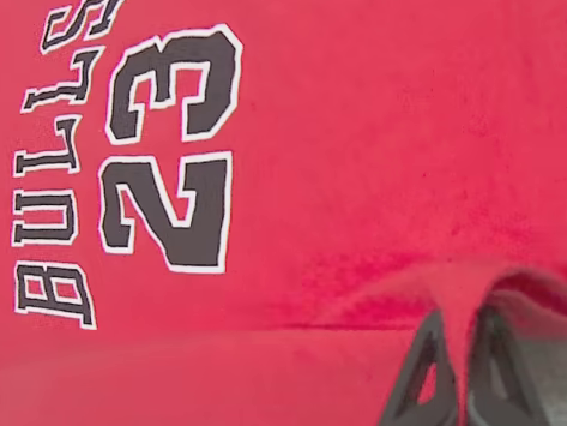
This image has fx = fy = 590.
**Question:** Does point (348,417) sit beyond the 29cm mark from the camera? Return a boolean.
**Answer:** false

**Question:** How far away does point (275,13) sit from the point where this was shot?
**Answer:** 20.7cm

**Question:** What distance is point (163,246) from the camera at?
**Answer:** 22.1cm

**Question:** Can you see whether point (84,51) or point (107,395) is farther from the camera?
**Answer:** point (84,51)

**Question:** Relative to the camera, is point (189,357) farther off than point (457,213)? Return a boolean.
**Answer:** true

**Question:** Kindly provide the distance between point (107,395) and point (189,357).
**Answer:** 3.9cm

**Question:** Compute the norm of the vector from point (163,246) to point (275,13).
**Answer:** 8.6cm

